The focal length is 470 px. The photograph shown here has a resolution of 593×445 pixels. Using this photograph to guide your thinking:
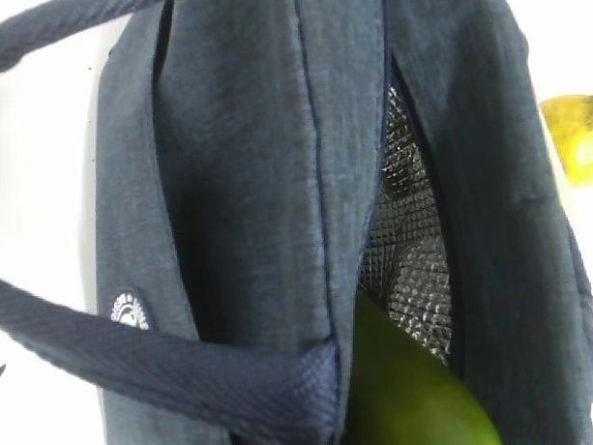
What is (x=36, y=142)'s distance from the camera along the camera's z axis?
27.9 centimetres

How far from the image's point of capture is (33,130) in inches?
10.96

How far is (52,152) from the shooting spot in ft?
0.924

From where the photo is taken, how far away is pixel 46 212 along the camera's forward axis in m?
0.281

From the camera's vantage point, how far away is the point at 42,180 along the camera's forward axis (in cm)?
28.0

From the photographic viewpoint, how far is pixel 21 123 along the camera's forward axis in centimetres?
27.7
